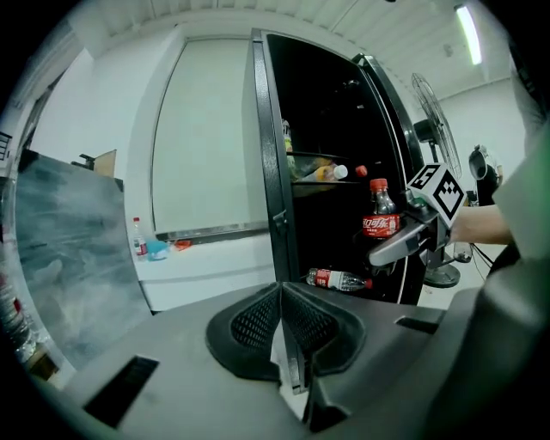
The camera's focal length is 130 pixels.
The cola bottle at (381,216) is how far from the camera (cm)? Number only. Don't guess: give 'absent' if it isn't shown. 17.5
